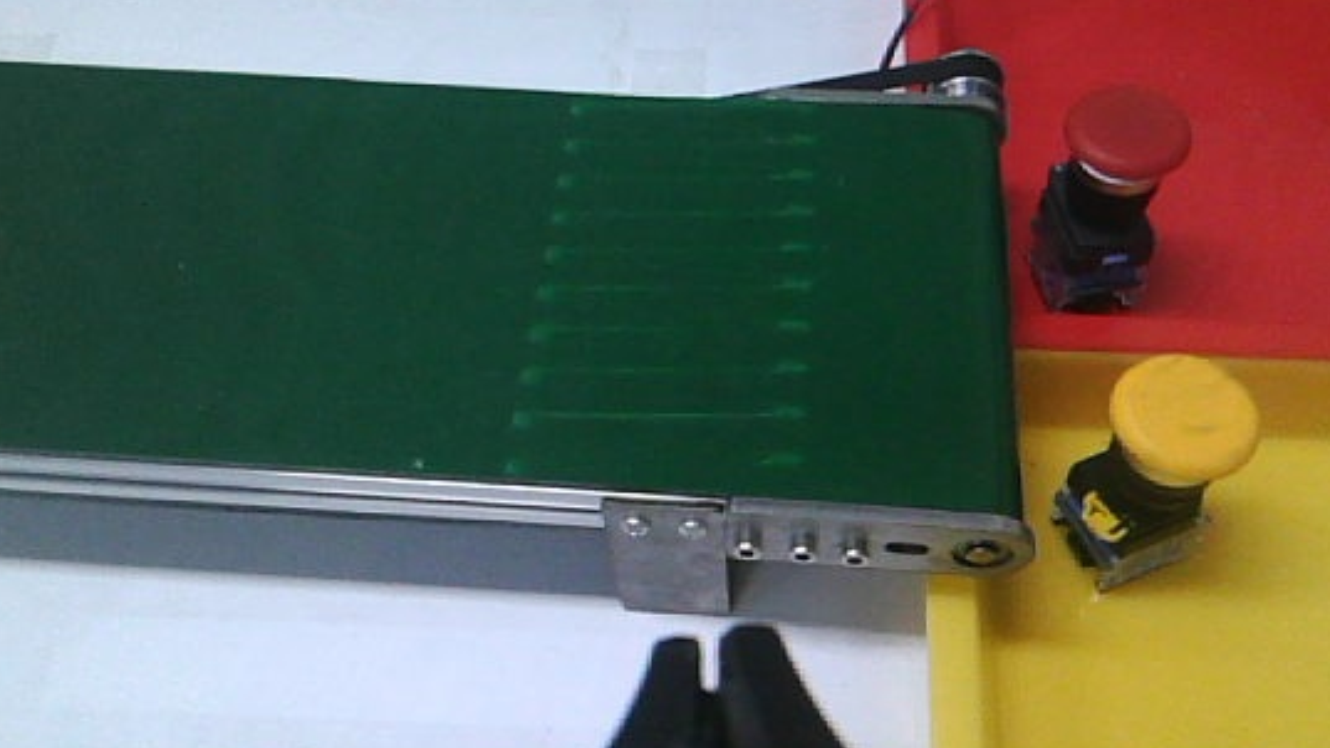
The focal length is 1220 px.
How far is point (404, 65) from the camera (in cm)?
51.6
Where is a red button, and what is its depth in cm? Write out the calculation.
Pixel: (1128, 132)
Endpoints: (1066, 134), (1190, 134)
Span in pixels = 1190 - 1066 = 124 px
Real span ≈ 3.7 cm
Depth = focal length * real span / span in pixels = 1220 * 3.7 / 124 = 36.4 cm
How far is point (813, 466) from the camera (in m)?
0.33
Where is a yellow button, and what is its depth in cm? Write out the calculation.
Pixel: (1185, 417)
Endpoints: (1110, 419), (1256, 419)
Span in pixels = 1256 - 1110 = 146 px
Real span ≈ 3.7 cm
Depth = focal length * real span / span in pixels = 1220 * 3.7 / 146 = 30.9 cm
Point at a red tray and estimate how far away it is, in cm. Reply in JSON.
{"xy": [1316, 8], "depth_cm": 52.2}
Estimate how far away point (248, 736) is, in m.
0.36
